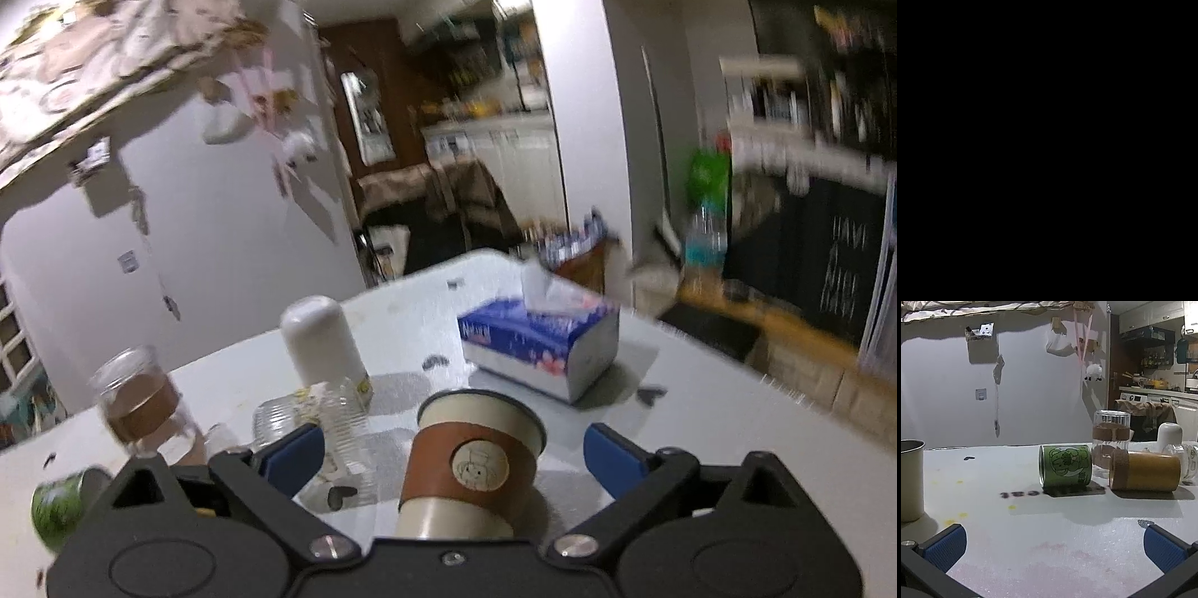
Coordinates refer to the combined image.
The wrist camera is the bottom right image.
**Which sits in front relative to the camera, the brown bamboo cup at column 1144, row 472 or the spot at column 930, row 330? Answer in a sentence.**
Looking at the brown bamboo cup at column 1144, row 472 and the spot at column 930, row 330, the camera sits closer to the brown bamboo cup at column 1144, row 472.

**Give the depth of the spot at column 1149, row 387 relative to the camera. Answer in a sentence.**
The spot at column 1149, row 387 sits 289.0 centimeters from the camera.

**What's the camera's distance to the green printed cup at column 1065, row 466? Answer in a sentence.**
Seen from the camera, the green printed cup at column 1065, row 466 lies at a depth of 43.3 centimeters.

